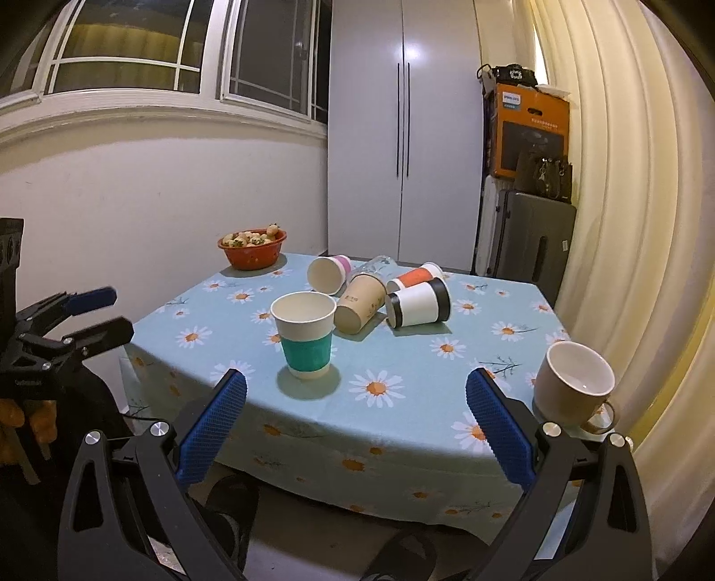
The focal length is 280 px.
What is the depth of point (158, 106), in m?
0.49
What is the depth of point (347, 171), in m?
1.68
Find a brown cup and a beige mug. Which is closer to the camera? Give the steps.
Brown cup: pixel (363, 295), depth ~ 41.7 cm
Beige mug: pixel (559, 398), depth ~ 21.3 cm
Comparison: 21.3 < 41.7
Answer: beige mug
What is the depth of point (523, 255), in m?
1.10
